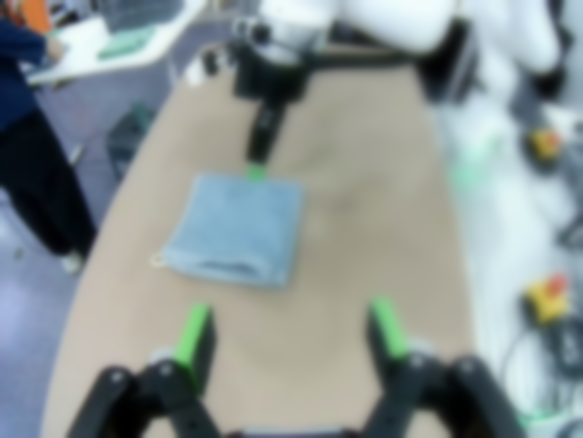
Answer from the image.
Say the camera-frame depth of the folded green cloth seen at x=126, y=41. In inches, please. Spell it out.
thirty-five inches
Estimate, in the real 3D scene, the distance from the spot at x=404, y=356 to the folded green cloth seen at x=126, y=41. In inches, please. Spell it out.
forty-six inches
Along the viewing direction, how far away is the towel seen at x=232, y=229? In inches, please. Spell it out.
twenty inches
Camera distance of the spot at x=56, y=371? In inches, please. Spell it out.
fourteen inches
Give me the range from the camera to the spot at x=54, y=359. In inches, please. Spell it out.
forty-six inches
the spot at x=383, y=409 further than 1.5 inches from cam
yep
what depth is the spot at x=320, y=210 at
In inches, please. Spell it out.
twenty inches
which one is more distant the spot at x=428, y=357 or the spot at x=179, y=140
the spot at x=179, y=140
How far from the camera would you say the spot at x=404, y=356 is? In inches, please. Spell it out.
four inches
